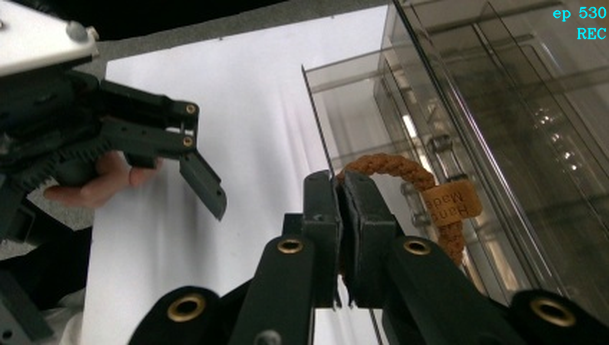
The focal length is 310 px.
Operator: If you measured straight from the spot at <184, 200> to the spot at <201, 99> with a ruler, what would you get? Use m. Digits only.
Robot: 0.108
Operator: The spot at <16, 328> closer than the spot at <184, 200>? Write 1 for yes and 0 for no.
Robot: 1
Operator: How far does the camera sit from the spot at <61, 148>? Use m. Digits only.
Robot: 0.165
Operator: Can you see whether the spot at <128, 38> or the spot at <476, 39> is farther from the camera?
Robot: spot at <128, 38>
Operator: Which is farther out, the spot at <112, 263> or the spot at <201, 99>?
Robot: spot at <201, 99>
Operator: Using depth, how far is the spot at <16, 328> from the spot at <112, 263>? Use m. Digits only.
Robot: 0.128
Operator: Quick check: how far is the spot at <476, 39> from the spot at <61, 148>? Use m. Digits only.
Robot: 0.294
